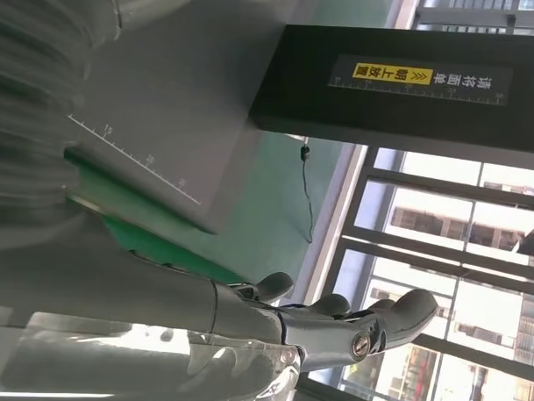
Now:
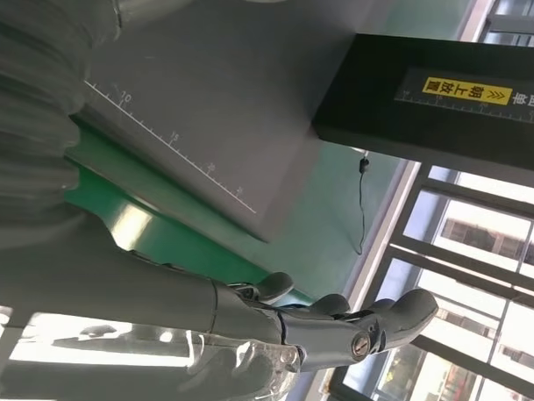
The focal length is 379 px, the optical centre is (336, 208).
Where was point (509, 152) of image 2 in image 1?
[434, 127]
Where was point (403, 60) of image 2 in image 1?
[333, 48]
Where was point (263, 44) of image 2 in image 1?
[192, 35]
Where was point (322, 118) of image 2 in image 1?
[259, 107]
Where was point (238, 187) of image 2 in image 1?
[180, 179]
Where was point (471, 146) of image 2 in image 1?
[400, 124]
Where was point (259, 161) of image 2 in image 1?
[200, 153]
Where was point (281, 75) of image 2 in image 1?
[213, 66]
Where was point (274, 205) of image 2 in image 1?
[219, 196]
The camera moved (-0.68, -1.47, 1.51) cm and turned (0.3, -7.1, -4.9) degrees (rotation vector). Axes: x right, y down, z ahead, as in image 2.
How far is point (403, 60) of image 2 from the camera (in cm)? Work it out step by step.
Match in image 1: (333, 48)
Lens distortion: small
Corrected for the turn = (333, 48) rotated by (-0.3, 7.1, 4.9) degrees = (394, 51)
Disparity in x = 394 - 403 = -9 px, too small to triangulate
Depth by eye: about 36.9 cm
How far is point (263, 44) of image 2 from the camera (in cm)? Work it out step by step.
Match in image 1: (192, 35)
Lens distortion: small
Corrected for the turn = (192, 35) rotated by (-0.3, 7.1, 4.9) degrees = (258, 34)
Disparity in y = 34 - 44 = -10 px
Pixels from centre = 34 - 208 = -174 px
Depth = (focal length * move down - pixels from centre * move ahead) / disparity = (379 * (-1.47) - (-174) * 1.51) / (-10) = (-557.13 - (-262.74)) / (-10) = -294.39 / (-10) = 29.4 cm
